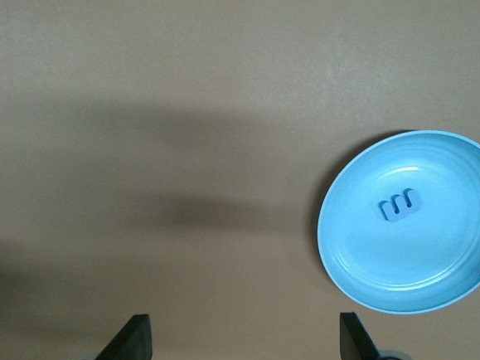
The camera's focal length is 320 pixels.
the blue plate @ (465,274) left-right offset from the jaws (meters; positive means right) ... 0.226
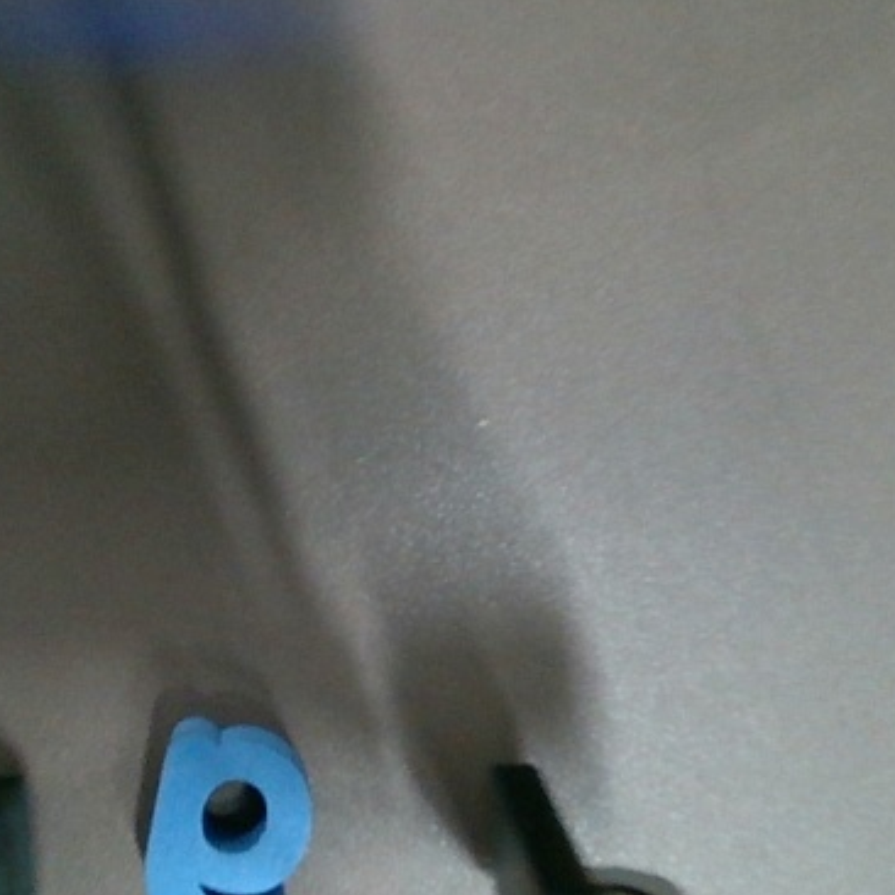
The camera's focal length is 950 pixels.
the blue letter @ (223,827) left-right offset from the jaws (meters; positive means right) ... -0.005
